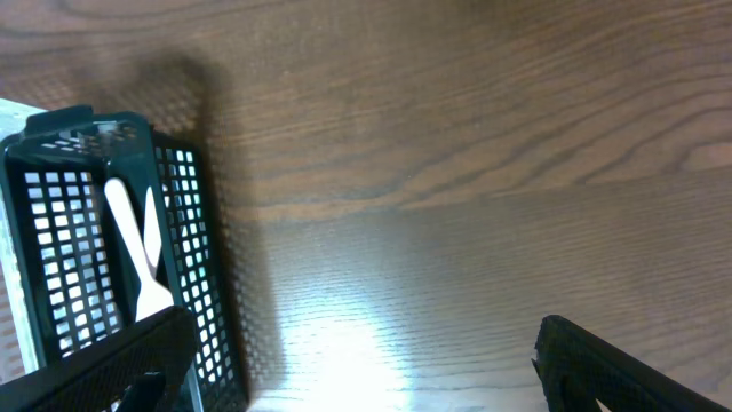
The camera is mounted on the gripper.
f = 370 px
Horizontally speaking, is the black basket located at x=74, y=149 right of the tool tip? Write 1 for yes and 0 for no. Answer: 0
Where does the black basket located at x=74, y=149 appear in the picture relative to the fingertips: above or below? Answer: The black basket located at x=74, y=149 appears above the fingertips in the picture.
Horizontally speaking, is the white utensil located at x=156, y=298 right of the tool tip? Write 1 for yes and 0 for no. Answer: 0
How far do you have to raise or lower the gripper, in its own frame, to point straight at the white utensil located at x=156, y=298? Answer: Move the gripper 147 millimeters down.
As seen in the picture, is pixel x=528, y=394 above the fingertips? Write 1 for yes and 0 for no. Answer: 0.
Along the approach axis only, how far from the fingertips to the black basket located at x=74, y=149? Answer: About 222 millimeters, forward only.
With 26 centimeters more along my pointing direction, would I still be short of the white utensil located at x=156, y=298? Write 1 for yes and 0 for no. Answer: 0
